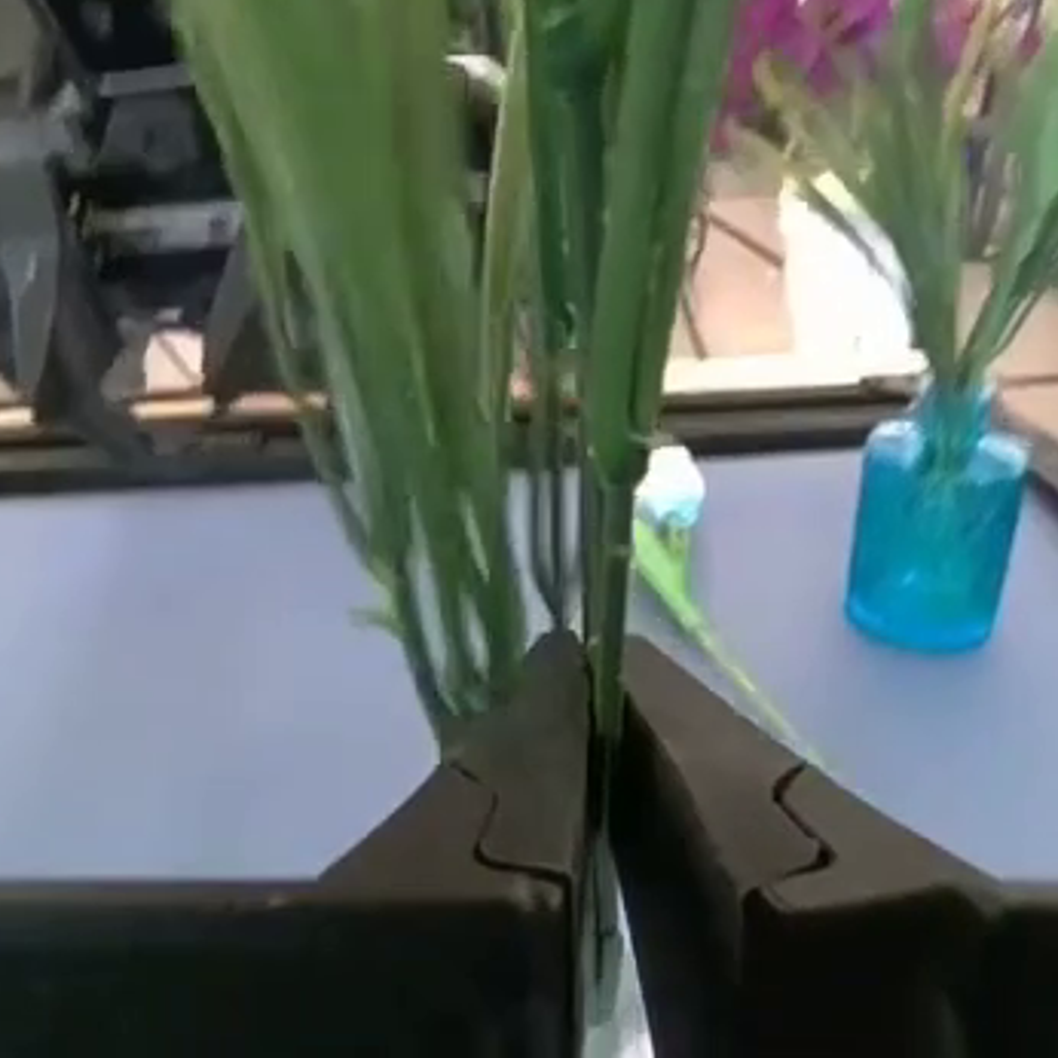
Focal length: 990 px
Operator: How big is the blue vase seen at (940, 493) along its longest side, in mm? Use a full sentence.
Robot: Taking its longest dimension, the blue vase seen at (940, 493) measures about 111 millimetres.
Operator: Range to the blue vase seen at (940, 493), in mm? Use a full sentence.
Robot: The blue vase seen at (940, 493) appears at a camera distance of 392 millimetres.
